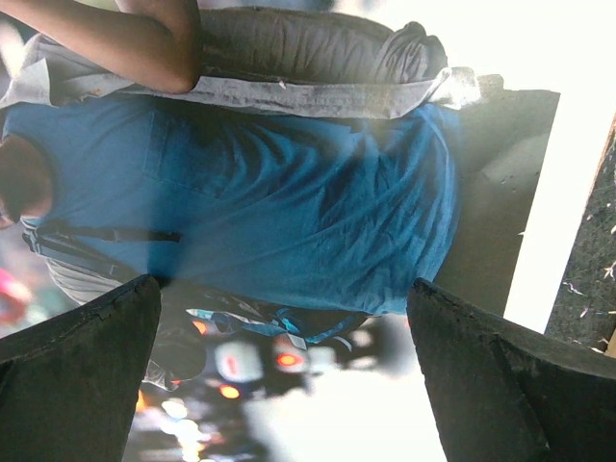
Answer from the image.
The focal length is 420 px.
(1) How far does the point at <55, 336> lie from the point of view of this shot? Tell me briefly.
Solution: The point at <55, 336> appears at a camera distance of 3.4 inches.
(2) How far does the point at <60, 213> lie from the point of view of this shot? Tell me briefly.
Solution: The point at <60, 213> appears at a camera distance of 5.2 inches.
(3) How far does the point at <204, 359> lie from the point of view of this shot? Tell me briefly.
Solution: The point at <204, 359> appears at a camera distance of 6.8 inches.
(4) How far does the point at <44, 327> lie from the point of view of this shot? Tell me briefly.
Solution: The point at <44, 327> appears at a camera distance of 3.6 inches.
(5) How far does the point at <44, 140> lie from the point of view of this shot? Tell me briefly.
Solution: The point at <44, 140> appears at a camera distance of 4.6 inches.
